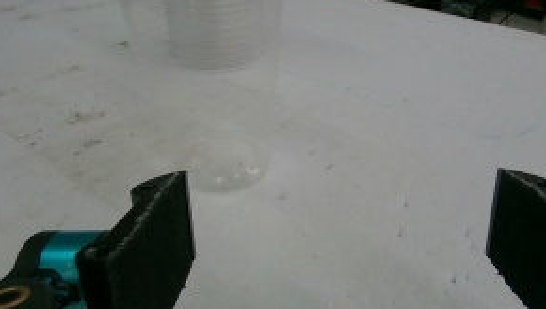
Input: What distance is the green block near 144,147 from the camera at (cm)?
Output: This photo doesn't show any green block.
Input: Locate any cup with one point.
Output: 202,65
